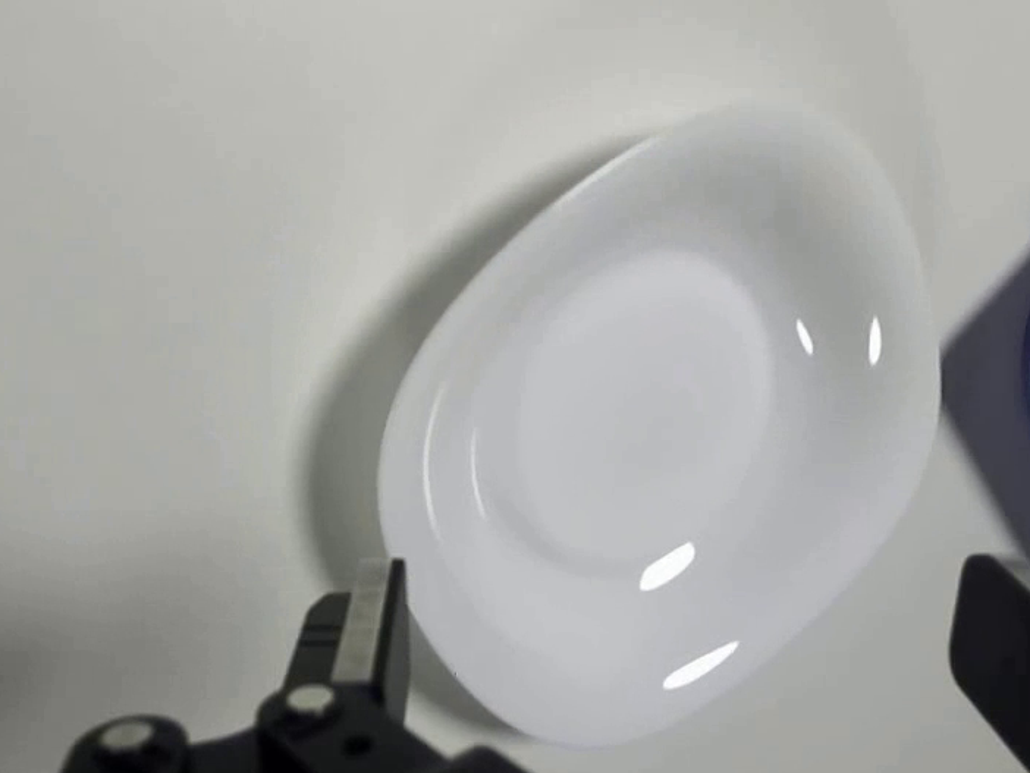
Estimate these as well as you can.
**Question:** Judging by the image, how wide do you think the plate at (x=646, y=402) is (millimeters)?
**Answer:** Approx. 219 millimeters.

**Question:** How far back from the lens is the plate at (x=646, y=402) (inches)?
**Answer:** Approx. 14.4 inches.

